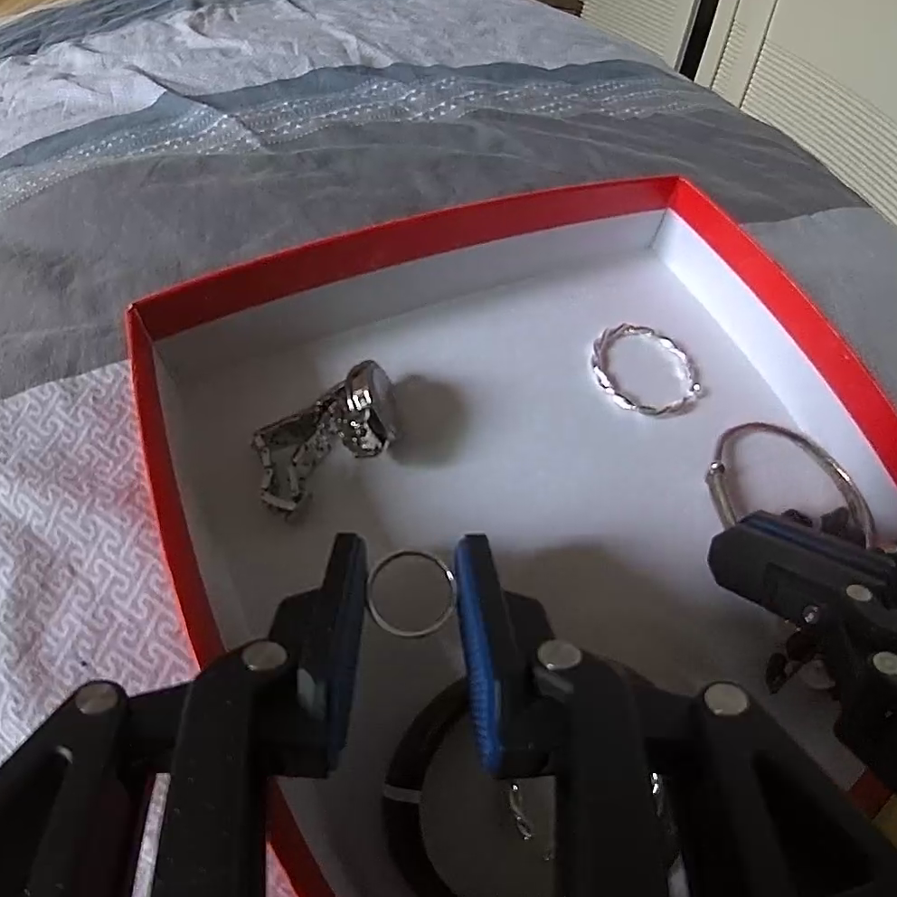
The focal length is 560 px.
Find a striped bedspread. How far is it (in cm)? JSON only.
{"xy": [149, 96], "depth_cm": 31.8}
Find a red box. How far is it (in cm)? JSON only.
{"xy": [384, 240], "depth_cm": 15.8}
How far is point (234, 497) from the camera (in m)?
0.141
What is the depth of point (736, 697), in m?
0.063
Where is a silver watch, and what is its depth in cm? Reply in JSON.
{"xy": [330, 421], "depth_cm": 15.2}
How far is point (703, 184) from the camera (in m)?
0.288
